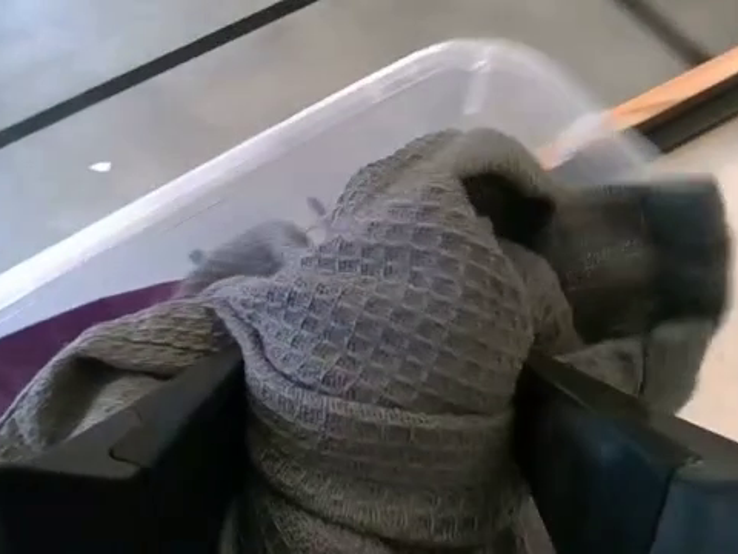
> the depth at point [735, 403]?
25.6 cm.
> Work out how far the grey waffle-weave towel at [408, 323] is from point [372, 333].
0.6 cm.
> From the camera, how far is the grey waffle-weave towel at [408, 323]?
8.1 cm.
> Length of the straight line joining point [259, 382] and point [275, 34]?
159.8 cm.
> Does point [492, 467] lie beyond 13 cm of the camera?
No.
> I need the actual distance from point [589, 266] to point [177, 356], not the on-screen one.
9.6 cm.
> Is the distance from the camera to point [275, 34] smaller than the distance from the camera to point [372, 333]?
No.
> Which would the camera see as farther away: point [259, 382] or point [589, 266]?
Point [589, 266].
